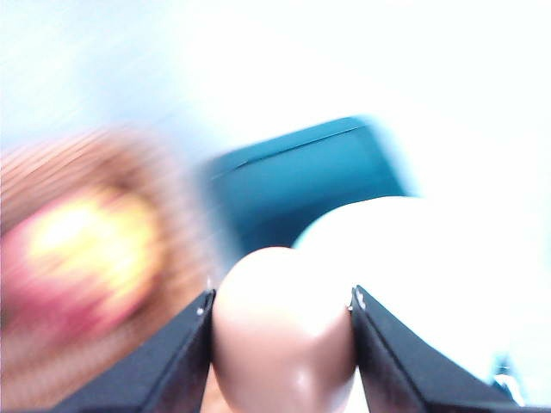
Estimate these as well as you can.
(1) Is the spot at (211, 261) in front of the spot at (268, 298), as seen from the camera? (Y/N)
Solution: N
(2) Is it the spot at (424, 261) or the spot at (258, 279) that's closer to the camera?
Solution: The spot at (258, 279)
(3) Camera-to-spot at (508, 338) range, in cm?
Solution: 31.5 centimeters
(4) please estimate depth for the spot at (450, 117)
I need it in cm.
Solution: 38.1 centimeters
